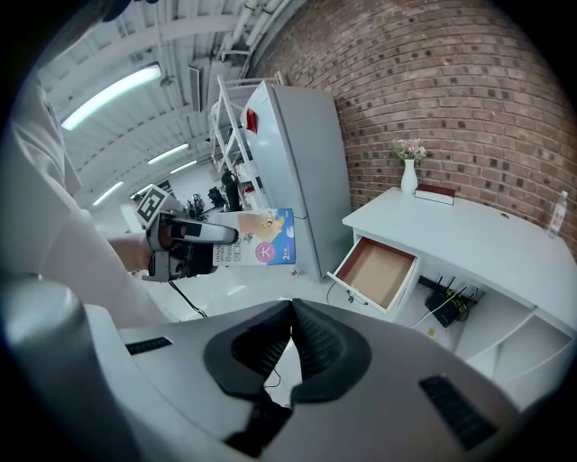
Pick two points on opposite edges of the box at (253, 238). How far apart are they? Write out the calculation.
Actual span ≈ 8.2 cm
Endpoints: (252, 211), (254, 265)
Span in the image = √((254 − 252)² + (265 − 211)²) = 54 px
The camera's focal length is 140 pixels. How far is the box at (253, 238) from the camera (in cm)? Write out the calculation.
Depth = focal length × actual span / span in the image = 140 × 8.2 / 54 = 21.3 cm
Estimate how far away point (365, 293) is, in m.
0.598
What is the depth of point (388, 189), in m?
0.838
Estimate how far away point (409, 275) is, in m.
0.447
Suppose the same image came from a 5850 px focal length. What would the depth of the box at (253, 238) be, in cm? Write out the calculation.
Depth = focal length × actual span / span in the image = 5850 × 8.2 / 54 = 888.3 cm
